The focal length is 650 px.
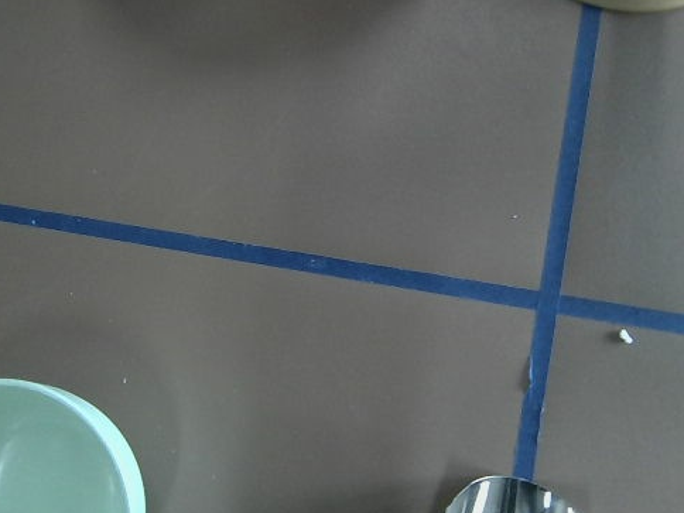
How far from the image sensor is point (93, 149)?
367 millimetres

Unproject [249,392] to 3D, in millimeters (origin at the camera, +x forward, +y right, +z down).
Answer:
(347, -49, 72)

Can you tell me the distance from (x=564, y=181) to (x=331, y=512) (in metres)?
0.207

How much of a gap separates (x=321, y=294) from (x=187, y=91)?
0.137 m

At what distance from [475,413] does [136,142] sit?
23.5 cm

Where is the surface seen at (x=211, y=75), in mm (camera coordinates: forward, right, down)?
(363, -73, -101)

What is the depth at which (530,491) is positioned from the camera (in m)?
0.319

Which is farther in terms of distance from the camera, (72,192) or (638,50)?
(72,192)

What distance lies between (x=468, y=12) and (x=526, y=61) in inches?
1.61

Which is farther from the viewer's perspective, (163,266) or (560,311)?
(163,266)

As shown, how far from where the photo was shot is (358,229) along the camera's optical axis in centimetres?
34.6

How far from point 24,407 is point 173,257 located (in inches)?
4.31

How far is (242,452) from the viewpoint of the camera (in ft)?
1.131

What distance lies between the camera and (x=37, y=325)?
36.4 cm

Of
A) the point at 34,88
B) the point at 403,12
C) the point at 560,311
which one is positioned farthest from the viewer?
the point at 34,88

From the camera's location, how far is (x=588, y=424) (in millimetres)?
325

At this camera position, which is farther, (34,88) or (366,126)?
(34,88)

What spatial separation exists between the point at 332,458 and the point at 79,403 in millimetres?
133

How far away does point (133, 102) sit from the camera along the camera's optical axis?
367 millimetres

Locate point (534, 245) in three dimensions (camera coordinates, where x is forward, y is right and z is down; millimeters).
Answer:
(335, 98, -6)

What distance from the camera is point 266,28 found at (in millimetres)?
361

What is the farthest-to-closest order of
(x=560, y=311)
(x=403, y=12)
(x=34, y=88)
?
1. (x=34, y=88)
2. (x=403, y=12)
3. (x=560, y=311)

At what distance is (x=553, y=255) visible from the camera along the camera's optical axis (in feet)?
1.093
